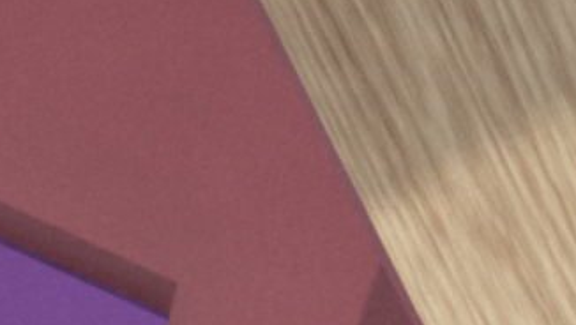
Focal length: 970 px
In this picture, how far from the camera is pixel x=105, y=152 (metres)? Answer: 0.180
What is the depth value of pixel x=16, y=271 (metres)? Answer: 0.180
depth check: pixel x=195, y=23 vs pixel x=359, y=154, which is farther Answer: pixel x=359, y=154
